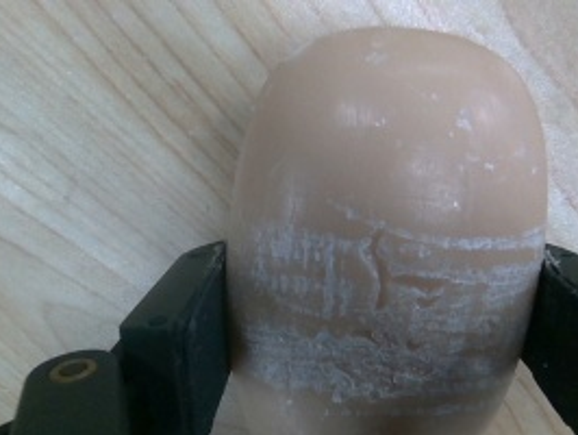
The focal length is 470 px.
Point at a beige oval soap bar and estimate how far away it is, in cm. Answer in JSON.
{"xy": [385, 233], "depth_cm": 6.5}
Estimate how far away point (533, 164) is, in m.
0.070
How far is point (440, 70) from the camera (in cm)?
6.5
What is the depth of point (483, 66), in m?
0.068
